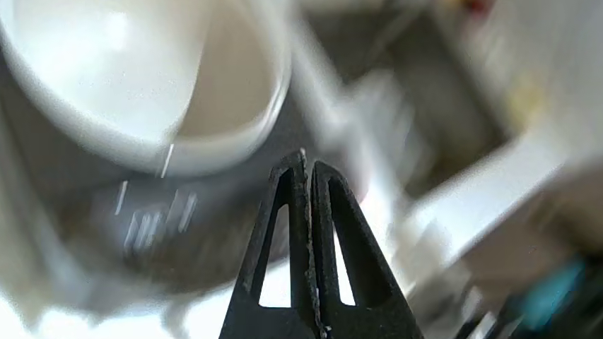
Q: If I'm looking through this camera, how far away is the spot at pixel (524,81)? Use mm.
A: 1149 millimetres.
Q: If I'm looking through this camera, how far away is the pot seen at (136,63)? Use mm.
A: 483 millimetres.
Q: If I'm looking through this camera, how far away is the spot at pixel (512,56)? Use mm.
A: 1154 millimetres.
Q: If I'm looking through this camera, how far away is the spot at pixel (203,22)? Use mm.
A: 492 millimetres.
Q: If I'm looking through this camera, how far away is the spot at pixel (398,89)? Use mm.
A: 1161 millimetres.
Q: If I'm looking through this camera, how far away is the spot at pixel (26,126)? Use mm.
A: 286 millimetres.
